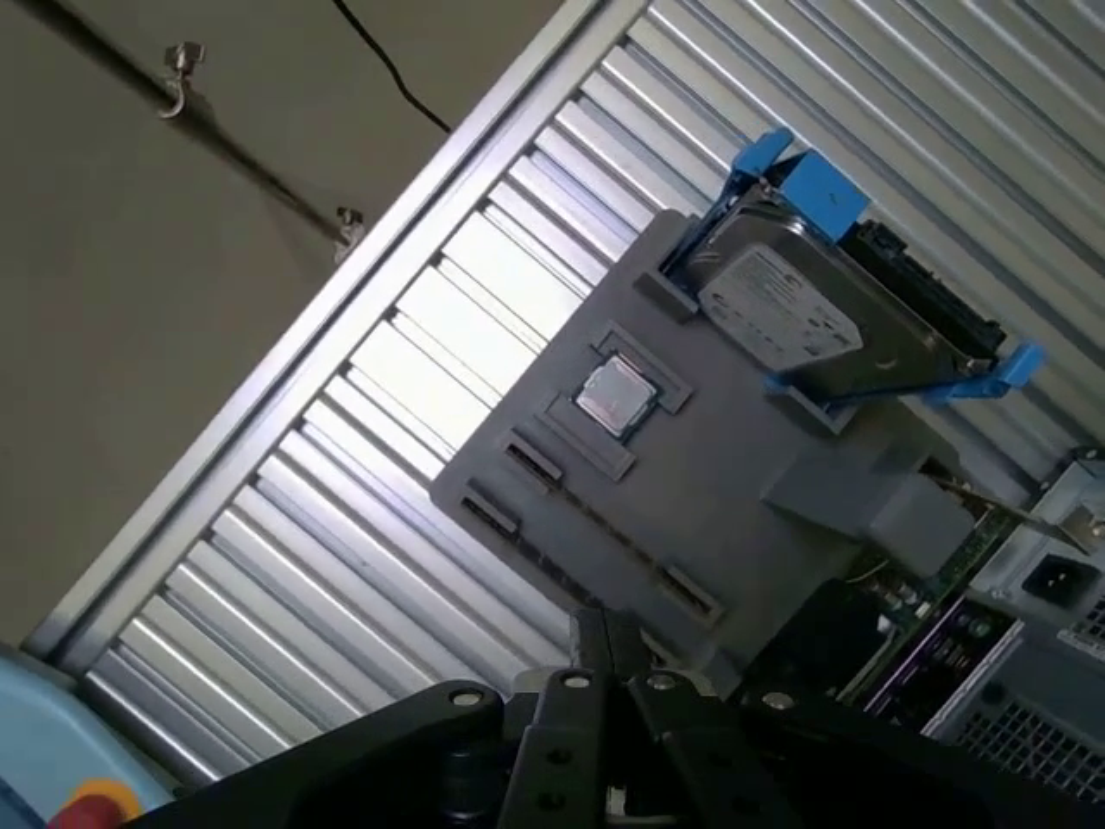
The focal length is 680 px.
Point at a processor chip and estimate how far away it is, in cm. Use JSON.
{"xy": [615, 396], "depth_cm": 35.7}
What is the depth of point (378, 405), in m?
0.376
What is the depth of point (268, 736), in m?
0.376
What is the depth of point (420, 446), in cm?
37.5
